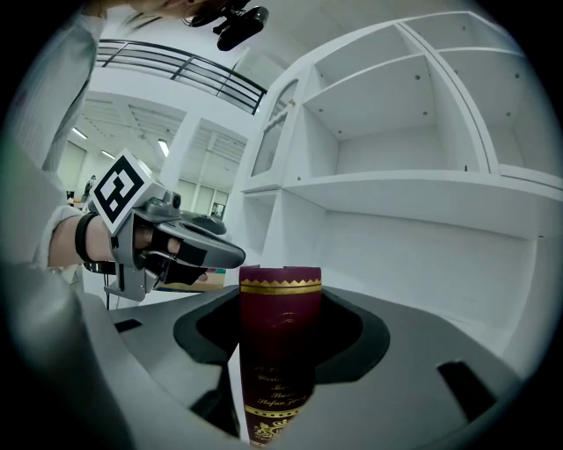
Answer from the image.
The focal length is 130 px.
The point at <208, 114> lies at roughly 1477 mm from the camera.
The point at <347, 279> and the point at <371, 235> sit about 160 mm from each other.
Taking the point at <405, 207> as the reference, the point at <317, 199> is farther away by 166 mm.
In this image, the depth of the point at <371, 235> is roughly 359 mm.
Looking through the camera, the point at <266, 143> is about 503 mm away.
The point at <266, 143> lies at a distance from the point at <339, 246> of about 490 mm.
